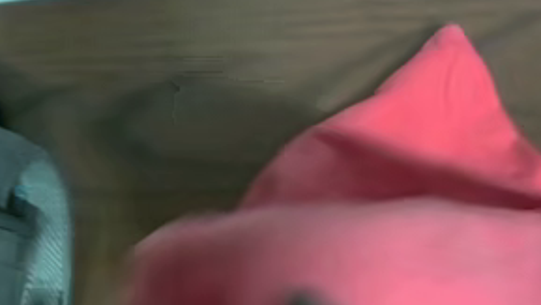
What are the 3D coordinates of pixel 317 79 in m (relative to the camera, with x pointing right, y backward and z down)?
(0.026, -0.376, -0.045)

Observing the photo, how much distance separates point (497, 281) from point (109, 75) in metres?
0.234

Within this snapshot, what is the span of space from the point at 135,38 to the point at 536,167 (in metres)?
0.243

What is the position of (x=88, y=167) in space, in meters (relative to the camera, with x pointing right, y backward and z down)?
(-0.103, -0.333, 0.009)

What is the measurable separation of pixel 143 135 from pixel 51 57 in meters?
0.078

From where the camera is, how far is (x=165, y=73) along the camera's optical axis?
1.186ft

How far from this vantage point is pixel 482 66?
39.4 cm

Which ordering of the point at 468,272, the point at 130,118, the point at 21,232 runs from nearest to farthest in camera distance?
the point at 21,232 < the point at 468,272 < the point at 130,118

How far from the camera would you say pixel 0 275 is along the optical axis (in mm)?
227

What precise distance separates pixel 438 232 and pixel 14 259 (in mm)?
206

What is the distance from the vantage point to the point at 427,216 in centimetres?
33.2

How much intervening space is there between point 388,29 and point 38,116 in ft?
0.735

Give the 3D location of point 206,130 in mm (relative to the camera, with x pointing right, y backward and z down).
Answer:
(-38, -352, -13)

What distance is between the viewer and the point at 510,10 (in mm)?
417

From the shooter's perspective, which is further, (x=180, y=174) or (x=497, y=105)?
(x=497, y=105)

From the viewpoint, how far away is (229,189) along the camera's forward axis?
13.47 inches

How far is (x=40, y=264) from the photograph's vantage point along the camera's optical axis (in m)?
0.237

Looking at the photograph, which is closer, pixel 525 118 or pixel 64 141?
pixel 64 141

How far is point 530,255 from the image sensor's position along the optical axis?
336 millimetres

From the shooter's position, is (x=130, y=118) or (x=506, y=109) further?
(x=506, y=109)

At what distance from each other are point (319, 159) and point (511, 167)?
0.110 metres

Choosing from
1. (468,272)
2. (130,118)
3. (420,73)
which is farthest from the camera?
(420,73)

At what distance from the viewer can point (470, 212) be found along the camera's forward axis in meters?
0.343
